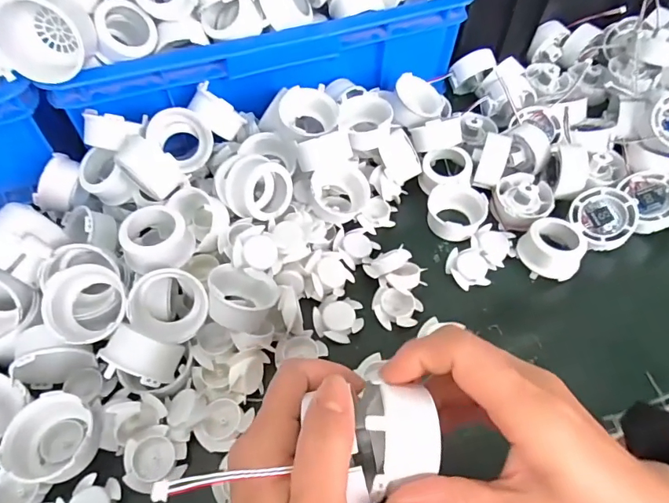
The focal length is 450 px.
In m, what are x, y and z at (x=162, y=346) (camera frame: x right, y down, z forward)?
(-0.119, 0.066, 0.311)

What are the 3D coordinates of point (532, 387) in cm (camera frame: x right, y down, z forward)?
(8.1, 5.6, 18.5)

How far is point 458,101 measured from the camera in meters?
0.55

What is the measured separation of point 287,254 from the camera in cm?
36.4

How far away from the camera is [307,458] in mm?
178

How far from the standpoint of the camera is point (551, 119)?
47.2 centimetres

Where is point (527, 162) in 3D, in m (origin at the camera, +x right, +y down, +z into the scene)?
(0.193, -0.089, 0.453)

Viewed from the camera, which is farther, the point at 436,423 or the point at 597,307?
the point at 597,307

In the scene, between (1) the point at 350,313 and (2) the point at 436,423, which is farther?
(1) the point at 350,313

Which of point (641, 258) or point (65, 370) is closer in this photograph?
point (65, 370)

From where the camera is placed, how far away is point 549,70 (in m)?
0.54

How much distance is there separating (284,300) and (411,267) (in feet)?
0.38

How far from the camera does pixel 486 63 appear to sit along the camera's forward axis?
20.28 inches

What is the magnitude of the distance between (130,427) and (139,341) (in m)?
0.07

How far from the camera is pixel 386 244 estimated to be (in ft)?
1.41

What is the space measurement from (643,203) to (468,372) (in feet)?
1.12

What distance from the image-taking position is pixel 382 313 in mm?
377

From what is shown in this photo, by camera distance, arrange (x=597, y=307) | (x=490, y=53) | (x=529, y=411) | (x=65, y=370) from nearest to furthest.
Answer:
(x=529, y=411), (x=65, y=370), (x=597, y=307), (x=490, y=53)

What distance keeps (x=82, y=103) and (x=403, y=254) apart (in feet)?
1.00

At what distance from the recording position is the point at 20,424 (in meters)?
0.29

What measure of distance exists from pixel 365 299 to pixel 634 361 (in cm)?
22.0

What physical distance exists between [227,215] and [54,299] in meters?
0.14

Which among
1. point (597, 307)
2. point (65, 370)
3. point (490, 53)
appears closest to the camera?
point (65, 370)
